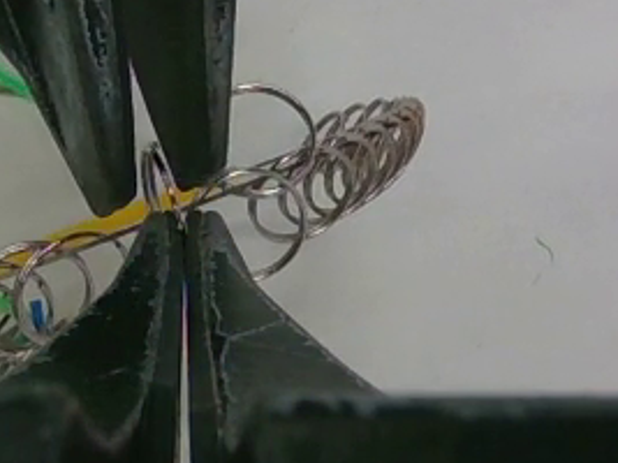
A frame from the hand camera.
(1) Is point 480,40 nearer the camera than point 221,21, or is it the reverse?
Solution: Point 221,21 is closest.
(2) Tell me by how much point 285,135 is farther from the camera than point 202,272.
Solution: Something like 189 mm.
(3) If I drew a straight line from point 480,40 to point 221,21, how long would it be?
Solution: About 231 mm, straight-line.
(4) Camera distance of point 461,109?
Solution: 336 mm.
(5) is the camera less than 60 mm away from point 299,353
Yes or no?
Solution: No
